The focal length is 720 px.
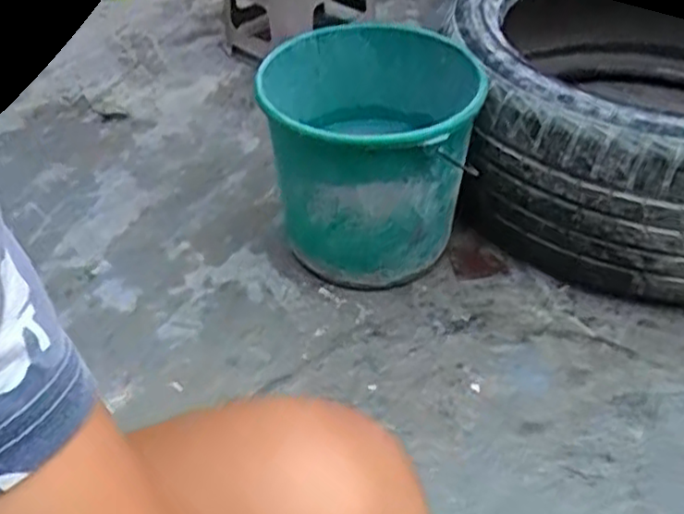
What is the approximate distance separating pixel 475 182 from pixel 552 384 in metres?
0.273

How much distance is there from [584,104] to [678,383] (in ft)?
1.131

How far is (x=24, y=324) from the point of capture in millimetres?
211

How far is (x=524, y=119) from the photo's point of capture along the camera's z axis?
81.9 cm

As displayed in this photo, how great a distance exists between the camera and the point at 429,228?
35.27 inches

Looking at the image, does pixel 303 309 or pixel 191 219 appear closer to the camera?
pixel 303 309

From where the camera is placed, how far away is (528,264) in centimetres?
95.5

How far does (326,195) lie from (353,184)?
43 millimetres

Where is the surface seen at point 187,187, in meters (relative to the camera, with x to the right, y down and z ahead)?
(-0.238, -0.107, 1.103)

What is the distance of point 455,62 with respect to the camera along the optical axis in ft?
2.832

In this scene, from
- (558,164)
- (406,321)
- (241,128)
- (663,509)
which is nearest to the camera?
(663,509)

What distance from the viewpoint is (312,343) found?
2.912 feet

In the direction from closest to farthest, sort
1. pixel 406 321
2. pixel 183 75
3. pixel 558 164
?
pixel 558 164, pixel 406 321, pixel 183 75

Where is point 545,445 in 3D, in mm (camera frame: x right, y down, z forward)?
(223, 206, 784)

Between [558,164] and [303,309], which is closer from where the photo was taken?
[558,164]

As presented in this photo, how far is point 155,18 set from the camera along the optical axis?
152.9 cm

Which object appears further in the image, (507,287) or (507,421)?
(507,287)

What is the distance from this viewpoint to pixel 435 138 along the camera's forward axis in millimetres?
745

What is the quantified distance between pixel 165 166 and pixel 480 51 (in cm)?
52.5

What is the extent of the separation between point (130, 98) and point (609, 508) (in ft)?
3.320

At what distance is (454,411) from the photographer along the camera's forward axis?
32.40 inches

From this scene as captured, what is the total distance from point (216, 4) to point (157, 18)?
13.0 cm

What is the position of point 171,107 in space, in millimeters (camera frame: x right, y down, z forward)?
(-302, -264, 1267)
